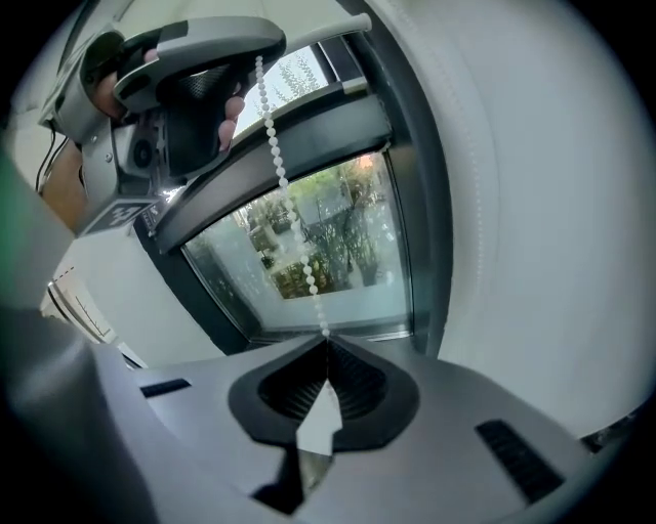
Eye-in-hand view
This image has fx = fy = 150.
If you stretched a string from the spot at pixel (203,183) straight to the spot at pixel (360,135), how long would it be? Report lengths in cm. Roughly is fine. About 31 cm.
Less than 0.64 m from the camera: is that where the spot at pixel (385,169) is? Yes.
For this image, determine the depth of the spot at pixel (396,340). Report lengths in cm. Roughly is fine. About 44 cm.
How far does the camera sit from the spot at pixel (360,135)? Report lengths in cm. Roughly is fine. About 18 cm.
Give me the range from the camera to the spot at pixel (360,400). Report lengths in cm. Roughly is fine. About 7 cm.
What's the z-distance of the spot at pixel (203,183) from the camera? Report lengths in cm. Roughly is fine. About 25 cm.
